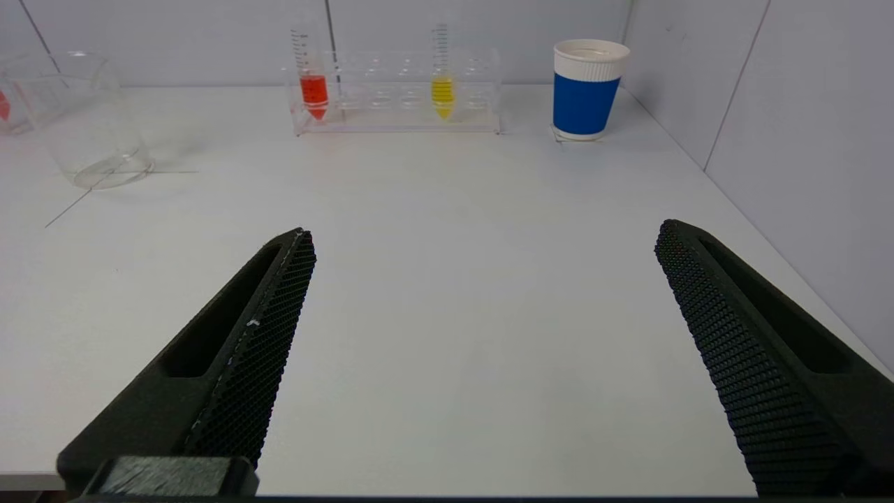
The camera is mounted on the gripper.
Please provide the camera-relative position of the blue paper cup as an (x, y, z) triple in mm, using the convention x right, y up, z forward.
[139, 194, 446]
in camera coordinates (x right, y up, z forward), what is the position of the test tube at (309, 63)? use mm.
[-152, 208, 485]
